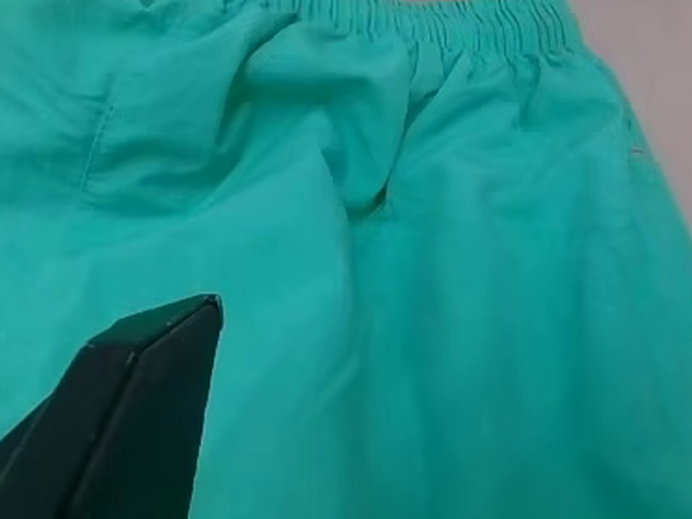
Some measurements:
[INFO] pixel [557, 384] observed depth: 173mm.
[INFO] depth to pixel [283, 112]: 206mm.
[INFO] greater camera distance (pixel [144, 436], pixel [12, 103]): Pixel [12, 103].
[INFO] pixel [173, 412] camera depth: 84mm.
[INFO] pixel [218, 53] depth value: 202mm.
